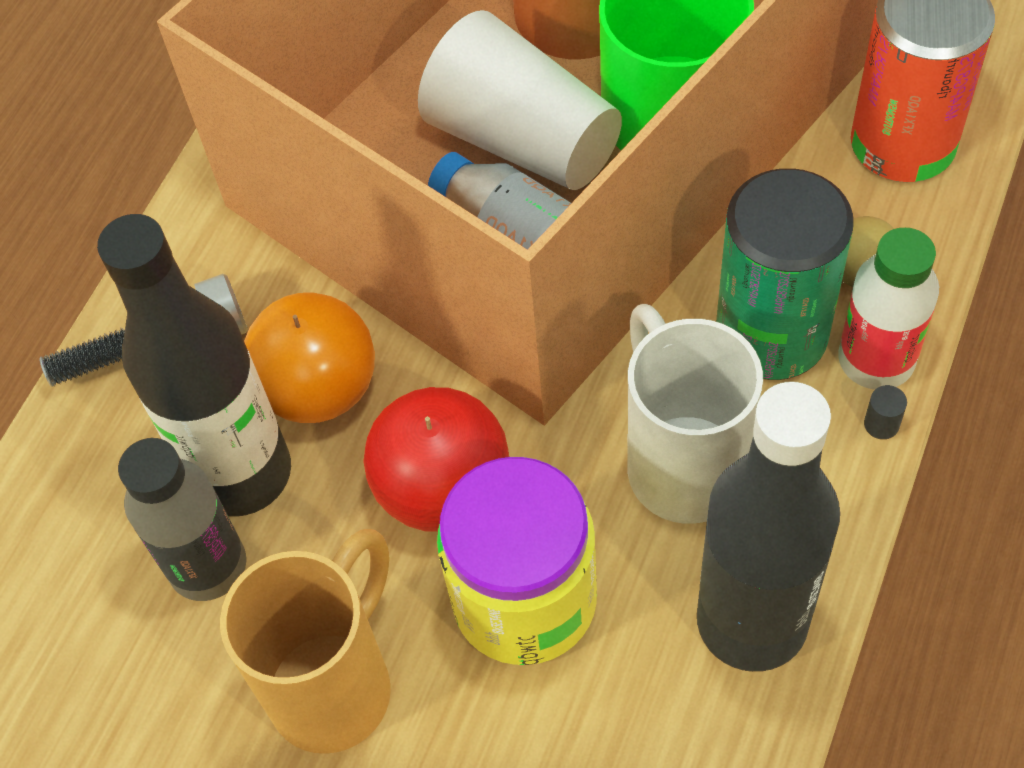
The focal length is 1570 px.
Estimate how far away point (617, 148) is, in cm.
99.8
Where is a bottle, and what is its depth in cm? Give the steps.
Position in the image: (890, 310)
Edges: (850, 298), (930, 318)
Size in the image = √((930 - 850)² + (318 - 298)²) = 82 px
Actual size ≈ 4.3 cm
Distance from the camera = focal length × actual size / size in the image = 1570 × 4.3 / 82 = 82.3 cm
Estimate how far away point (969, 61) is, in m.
0.88
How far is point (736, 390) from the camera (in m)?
0.84
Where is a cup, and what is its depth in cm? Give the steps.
Position in the image: (516, 102)
Edges: (495, 154), (545, 54)
Size in the image = √((545 - 495)² + (154 - 54)²) = 112 px
Actual size ≈ 6.7 cm
Distance from the camera = focal length × actual size / size in the image = 1570 × 6.7 / 112 = 93.9 cm
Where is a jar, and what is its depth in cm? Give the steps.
Position in the image: (519, 560)
Edges: (441, 564), (595, 557)
Size in the image = √((595 - 441)² + (564 - 557)²) = 154 px
Actual size ≈ 7.6 cm
Distance from the camera = focal length × actual size / size in the image = 1570 × 7.6 / 154 = 77.5 cm
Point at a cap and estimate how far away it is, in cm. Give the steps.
Position in the image: (885, 412)
Edges: (876, 437), (893, 386)
Size in the image = √((893 - 876)² + (437 - 386)²) = 54 px
Actual size ≈ 3.1 cm
Distance from the camera = focal length × actual size / size in the image = 1570 × 3.1 / 54 = 90.1 cm
